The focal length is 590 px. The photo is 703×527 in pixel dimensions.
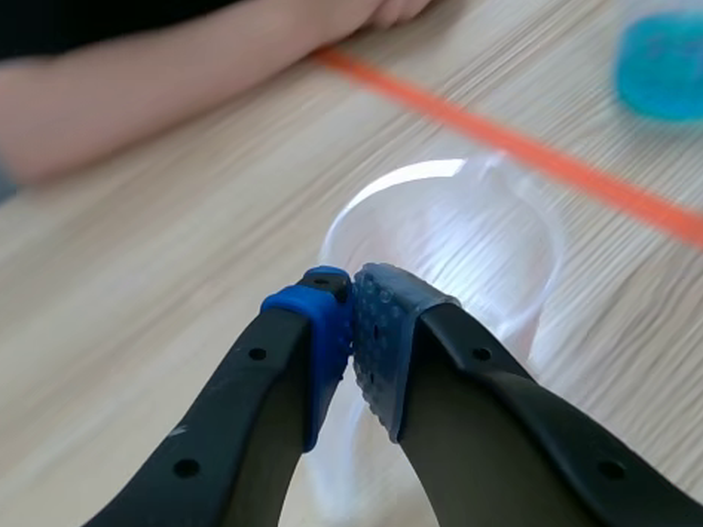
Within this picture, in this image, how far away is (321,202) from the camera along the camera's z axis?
0.390 m

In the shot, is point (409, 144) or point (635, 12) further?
point (409, 144)

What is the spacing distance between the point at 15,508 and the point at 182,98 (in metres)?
0.312

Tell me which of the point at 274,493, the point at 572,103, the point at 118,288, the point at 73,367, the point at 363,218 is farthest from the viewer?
the point at 572,103

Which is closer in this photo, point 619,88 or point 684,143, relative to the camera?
point 684,143

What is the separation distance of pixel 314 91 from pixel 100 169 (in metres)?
0.186

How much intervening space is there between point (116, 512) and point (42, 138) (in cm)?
45.3

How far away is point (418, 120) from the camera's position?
0.423 meters

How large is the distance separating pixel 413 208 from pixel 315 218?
12.2cm

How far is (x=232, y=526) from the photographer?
6.2 centimetres

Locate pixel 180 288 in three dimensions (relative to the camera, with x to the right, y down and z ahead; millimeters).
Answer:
(-109, 16, 366)

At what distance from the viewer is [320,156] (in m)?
0.420

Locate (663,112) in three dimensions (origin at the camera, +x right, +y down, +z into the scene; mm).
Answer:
(189, -92, 368)

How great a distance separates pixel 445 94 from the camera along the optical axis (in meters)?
0.435

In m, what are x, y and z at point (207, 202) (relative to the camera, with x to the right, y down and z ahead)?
(-0.103, -0.044, 0.412)

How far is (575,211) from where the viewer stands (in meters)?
0.344

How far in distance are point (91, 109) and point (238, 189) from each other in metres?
0.138

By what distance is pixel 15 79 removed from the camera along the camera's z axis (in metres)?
0.422

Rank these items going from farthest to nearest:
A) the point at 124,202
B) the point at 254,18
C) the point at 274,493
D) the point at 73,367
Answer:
the point at 254,18 > the point at 124,202 > the point at 73,367 > the point at 274,493

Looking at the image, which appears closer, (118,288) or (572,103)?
(118,288)

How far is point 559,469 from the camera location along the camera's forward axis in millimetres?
66

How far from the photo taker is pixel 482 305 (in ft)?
1.030

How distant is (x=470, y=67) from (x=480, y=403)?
0.411 meters
